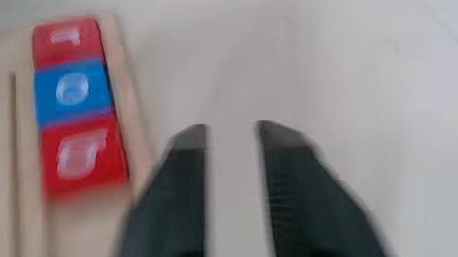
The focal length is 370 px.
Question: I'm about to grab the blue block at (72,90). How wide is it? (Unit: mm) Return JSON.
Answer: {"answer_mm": 30}

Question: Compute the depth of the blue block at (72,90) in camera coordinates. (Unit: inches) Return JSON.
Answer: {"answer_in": 6.0}

